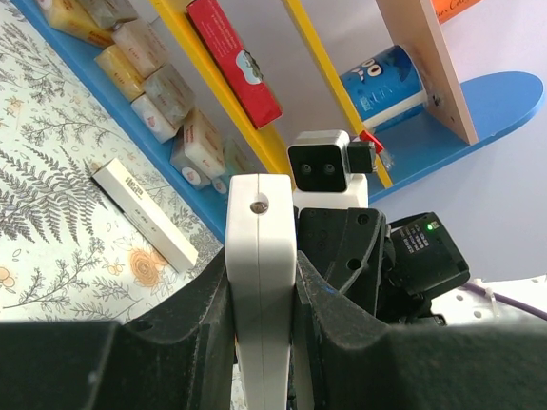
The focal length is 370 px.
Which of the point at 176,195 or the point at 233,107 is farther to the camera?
the point at 176,195

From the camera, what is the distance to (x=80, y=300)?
0.985 ft

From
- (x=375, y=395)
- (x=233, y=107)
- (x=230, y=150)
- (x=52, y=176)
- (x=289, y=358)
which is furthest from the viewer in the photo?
(x=230, y=150)

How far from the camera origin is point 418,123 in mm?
638

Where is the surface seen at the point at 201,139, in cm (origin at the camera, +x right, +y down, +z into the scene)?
(-10.6, -9.6, 55.0)

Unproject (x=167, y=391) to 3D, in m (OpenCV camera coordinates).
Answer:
(-0.015, 0.027, 0.053)

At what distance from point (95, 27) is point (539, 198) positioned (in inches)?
30.88

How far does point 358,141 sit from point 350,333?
216 mm

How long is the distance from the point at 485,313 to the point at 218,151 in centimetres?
41.5

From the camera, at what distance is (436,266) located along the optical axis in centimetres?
29.5

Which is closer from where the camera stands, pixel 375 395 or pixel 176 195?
pixel 375 395

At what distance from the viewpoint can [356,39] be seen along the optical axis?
2.385ft

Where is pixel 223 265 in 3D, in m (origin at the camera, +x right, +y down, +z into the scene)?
(-0.016, 0.020, 0.119)

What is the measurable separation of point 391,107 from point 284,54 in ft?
0.965

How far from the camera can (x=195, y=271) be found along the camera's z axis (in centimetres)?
48.8

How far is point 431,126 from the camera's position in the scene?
61.4cm

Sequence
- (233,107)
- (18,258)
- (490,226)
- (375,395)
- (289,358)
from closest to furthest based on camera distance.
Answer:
(375,395), (289,358), (18,258), (233,107), (490,226)

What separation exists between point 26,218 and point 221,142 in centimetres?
36.5

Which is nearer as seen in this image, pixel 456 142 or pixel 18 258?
pixel 18 258

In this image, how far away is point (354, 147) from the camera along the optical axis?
0.264 metres

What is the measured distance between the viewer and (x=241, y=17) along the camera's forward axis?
0.749 metres

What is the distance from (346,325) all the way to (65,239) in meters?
0.313

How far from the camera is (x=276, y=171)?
0.537m
